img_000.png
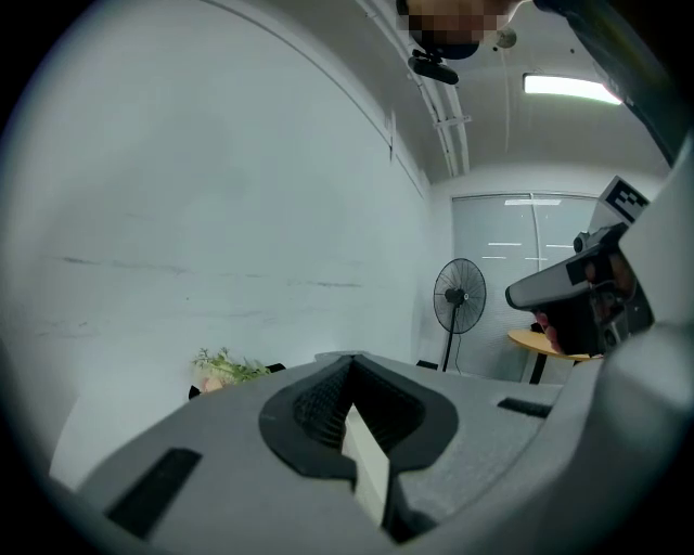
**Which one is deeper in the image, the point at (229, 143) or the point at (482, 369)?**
point at (482, 369)

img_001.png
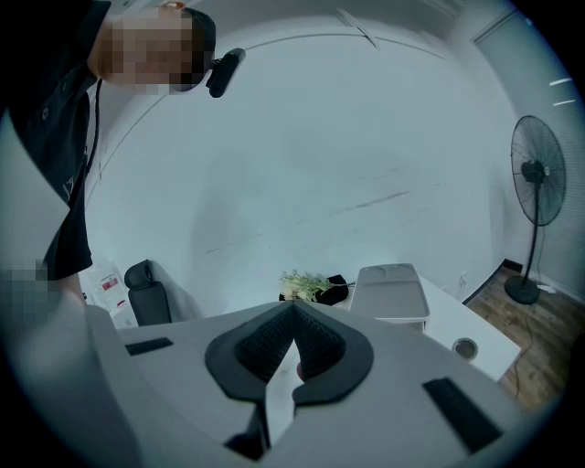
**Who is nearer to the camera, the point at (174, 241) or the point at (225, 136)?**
point at (225, 136)

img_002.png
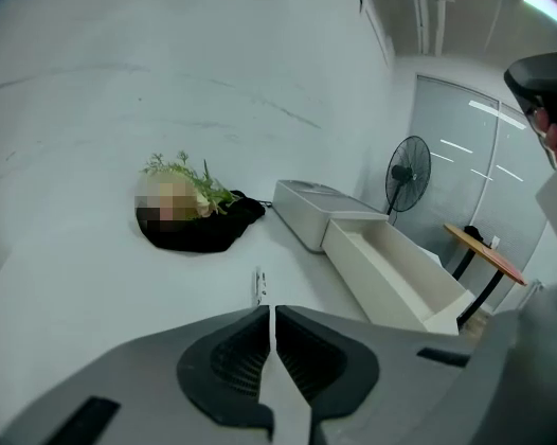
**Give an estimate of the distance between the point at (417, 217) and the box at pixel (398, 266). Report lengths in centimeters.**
211.1

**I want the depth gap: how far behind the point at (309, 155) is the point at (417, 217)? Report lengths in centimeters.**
99.5

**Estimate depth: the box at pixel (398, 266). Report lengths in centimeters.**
27.0

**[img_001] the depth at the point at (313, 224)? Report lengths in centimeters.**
57.7

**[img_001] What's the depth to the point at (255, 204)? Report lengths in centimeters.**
57.2

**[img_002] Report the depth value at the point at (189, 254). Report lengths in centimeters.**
22.1

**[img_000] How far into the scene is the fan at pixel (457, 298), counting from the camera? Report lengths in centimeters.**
157.3

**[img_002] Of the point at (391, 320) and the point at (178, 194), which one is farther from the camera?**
point at (178, 194)

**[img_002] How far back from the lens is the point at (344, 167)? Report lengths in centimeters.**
110.1

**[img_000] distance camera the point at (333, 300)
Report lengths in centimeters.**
68.7

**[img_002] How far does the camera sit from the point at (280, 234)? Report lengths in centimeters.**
34.3

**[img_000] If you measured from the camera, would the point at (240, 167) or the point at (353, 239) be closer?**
point at (240, 167)

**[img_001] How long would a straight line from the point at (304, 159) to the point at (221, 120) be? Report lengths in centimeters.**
45.6

